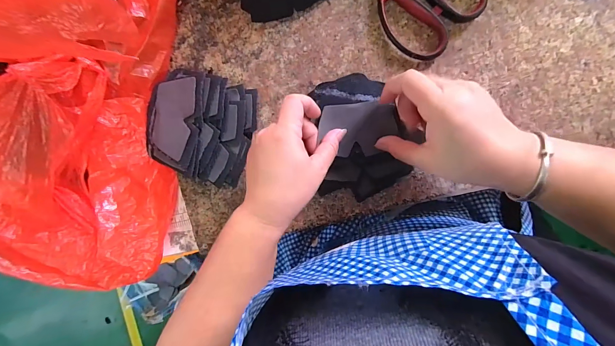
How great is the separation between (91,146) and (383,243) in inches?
13.36

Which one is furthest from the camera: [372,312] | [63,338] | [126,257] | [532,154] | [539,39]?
[63,338]

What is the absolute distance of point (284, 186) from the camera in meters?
0.25

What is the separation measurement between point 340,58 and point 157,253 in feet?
1.05

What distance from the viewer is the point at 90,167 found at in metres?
0.34

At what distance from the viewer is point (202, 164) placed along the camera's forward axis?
0.32m

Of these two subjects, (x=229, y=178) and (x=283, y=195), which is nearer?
(x=283, y=195)

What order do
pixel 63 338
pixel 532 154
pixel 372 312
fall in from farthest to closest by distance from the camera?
pixel 63 338, pixel 532 154, pixel 372 312

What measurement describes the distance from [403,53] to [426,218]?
0.18 meters

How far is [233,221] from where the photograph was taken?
10.48 inches

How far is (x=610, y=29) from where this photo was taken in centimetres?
27.9

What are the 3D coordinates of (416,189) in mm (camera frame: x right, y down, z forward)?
(121, 19, 318)

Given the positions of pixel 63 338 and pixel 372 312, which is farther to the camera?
pixel 63 338

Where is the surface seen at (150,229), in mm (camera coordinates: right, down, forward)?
(-188, 68, 341)

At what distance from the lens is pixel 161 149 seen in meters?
0.33

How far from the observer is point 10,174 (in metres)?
0.27

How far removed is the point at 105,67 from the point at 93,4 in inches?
4.45

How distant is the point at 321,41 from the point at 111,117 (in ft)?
0.84

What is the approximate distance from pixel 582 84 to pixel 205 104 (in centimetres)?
38.7

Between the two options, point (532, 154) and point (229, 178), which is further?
point (229, 178)

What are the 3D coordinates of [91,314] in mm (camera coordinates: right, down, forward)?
(-862, 565, 1144)

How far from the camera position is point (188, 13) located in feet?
1.12

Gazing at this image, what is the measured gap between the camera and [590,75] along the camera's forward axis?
28.5cm
